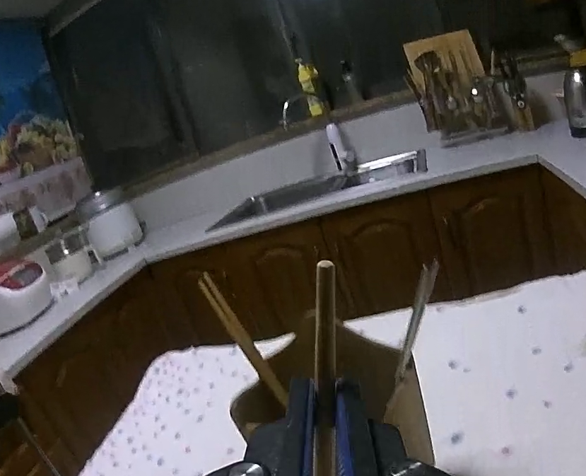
Give me the depth of the spot at (505, 286).
Options: 1.85 m | 1.27 m
1.27 m
Could you work out the distance between the spot at (80, 377) and the spot at (505, 286)?
Options: 0.69 m | 1.40 m
1.40 m
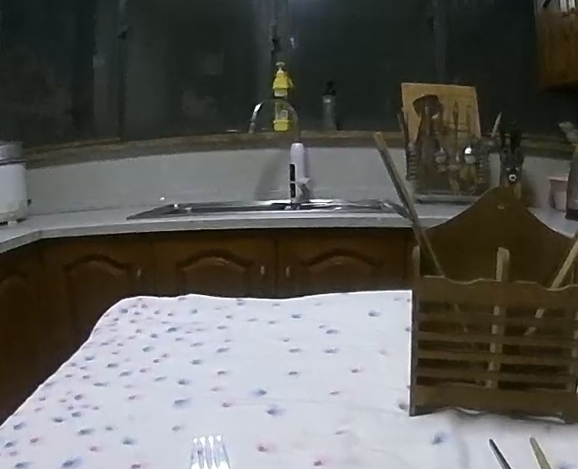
Give me the depth of the spot at (391, 108).
Options: 10.34 m | 3.69 m | 2.21 m | 6.18 m
2.21 m
Could you work out the distance between the spot at (173, 53) and the spot at (357, 217)?
Options: 1.20 m | 0.84 m | 0.59 m
1.20 m
